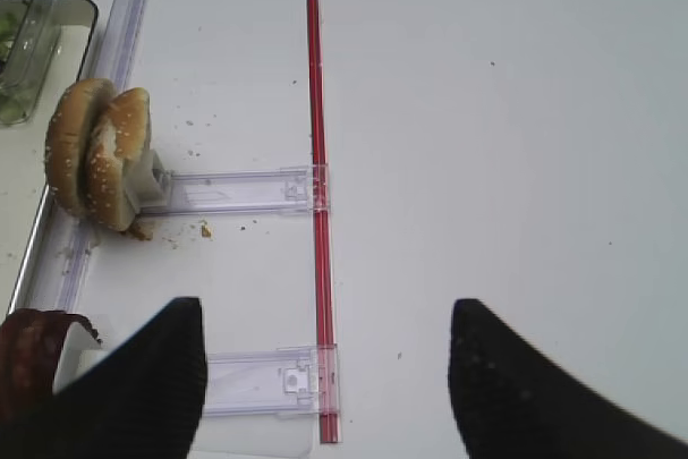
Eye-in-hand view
<question>What is the projected distance from the fingertips to the red strip at (323, 298) along the approach direction? Measure in centimetres. Roughly is fine. Use a full sentence.</question>
<answer>Only counting the approach direction, the red strip at (323, 298) is forward of the fingertip plane by 21 centimeters.</answer>
